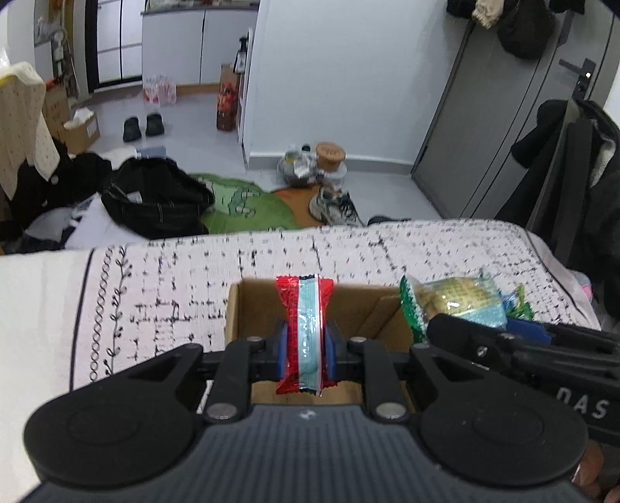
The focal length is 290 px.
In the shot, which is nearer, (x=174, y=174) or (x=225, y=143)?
(x=174, y=174)

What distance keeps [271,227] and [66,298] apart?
2.723 ft

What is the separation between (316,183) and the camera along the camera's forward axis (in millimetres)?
1258

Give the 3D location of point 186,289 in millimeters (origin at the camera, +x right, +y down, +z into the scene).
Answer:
(-138, 36, 313)

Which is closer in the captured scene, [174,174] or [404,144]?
[174,174]

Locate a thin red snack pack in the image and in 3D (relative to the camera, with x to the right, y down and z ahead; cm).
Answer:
(304,332), at (-0.1, 3.6, 13.8)

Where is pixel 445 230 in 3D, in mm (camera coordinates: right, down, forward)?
(239, -48, 456)

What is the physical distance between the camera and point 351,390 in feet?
0.868

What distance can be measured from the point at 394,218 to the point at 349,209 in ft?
1.059

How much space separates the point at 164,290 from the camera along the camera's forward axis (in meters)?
0.307

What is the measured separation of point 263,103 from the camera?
3.703ft

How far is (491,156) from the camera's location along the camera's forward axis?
1.005 meters

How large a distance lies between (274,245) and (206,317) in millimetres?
132

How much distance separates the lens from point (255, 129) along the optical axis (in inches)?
47.82

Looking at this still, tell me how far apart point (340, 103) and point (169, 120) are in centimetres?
111.7

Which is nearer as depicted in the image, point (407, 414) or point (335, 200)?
point (407, 414)

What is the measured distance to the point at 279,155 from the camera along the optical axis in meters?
1.301

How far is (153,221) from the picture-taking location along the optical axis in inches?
30.61
